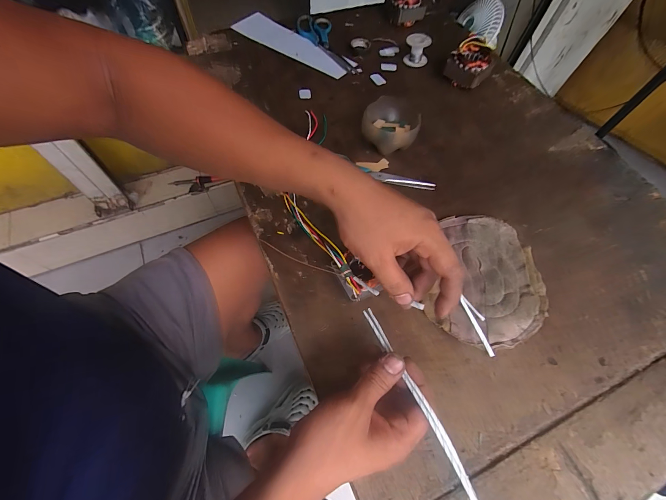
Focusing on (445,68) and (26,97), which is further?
(445,68)

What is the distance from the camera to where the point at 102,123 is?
0.260 metres

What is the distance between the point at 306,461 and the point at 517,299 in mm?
318

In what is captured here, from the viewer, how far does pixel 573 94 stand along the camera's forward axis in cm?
158.6

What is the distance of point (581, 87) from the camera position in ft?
5.063

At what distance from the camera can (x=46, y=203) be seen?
1001 millimetres

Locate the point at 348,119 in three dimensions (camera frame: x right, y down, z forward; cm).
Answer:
(2.8, -24.0, 53.5)

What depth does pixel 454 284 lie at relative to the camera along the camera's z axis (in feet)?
0.801

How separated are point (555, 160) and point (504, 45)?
1.115 m

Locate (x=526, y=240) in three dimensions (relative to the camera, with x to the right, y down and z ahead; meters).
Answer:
(0.289, -0.014, 0.436)

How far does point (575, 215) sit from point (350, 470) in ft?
1.616

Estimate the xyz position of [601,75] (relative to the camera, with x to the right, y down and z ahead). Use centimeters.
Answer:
(133.7, -86.7, 145.1)

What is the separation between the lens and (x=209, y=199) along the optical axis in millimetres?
1083

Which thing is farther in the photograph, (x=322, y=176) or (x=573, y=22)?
(x=573, y=22)

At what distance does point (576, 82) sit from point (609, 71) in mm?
133

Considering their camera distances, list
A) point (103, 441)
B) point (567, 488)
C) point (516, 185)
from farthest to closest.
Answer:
point (516, 185) → point (567, 488) → point (103, 441)

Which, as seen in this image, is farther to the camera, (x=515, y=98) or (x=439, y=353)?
(x=515, y=98)

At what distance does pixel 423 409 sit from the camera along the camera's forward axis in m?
0.253

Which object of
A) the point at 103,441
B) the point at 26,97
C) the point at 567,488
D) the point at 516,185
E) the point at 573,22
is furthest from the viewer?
the point at 573,22

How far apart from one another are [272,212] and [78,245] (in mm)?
1002

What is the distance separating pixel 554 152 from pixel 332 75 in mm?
448

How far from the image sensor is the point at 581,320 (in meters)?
0.383

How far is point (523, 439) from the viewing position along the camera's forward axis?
1.030 feet
